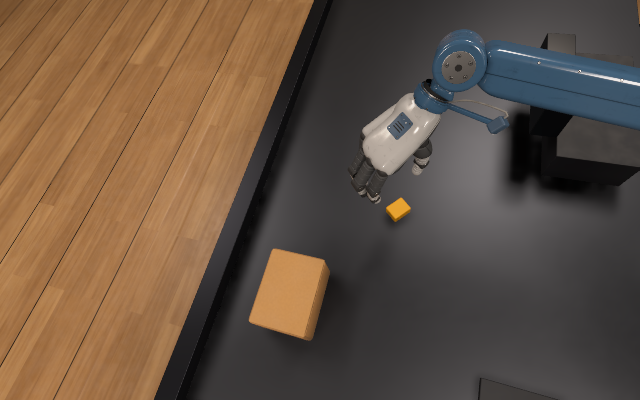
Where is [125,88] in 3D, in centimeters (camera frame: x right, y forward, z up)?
(-142.6, 258.4, 81.8)

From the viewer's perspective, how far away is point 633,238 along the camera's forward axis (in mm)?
791

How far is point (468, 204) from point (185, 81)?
2279mm

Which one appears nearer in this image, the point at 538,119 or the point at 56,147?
the point at 538,119

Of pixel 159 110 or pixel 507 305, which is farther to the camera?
pixel 159 110

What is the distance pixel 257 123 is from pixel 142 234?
0.955 metres

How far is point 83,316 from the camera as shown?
1.873 meters

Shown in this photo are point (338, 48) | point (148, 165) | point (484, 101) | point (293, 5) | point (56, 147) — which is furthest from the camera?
point (293, 5)

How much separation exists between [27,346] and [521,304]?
231.4cm

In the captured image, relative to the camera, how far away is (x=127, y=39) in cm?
282.8

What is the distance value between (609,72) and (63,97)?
10.596ft

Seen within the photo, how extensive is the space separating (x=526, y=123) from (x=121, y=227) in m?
2.092

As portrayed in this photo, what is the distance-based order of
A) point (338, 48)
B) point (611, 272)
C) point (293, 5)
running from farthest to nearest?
point (293, 5), point (338, 48), point (611, 272)

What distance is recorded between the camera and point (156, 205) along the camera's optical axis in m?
2.104

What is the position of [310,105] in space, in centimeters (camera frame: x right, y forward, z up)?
(-3.0, 109.6, 29.4)

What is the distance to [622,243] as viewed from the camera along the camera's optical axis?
790 millimetres

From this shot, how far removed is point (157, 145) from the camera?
2.303m

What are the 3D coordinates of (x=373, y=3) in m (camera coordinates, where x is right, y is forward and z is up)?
(0.190, 1.250, 0.697)

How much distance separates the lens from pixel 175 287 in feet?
6.113

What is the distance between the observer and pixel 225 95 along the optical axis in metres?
2.401

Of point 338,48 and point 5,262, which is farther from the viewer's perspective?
point 5,262

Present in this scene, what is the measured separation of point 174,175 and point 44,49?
6.361ft

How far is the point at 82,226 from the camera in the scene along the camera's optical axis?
6.956 ft
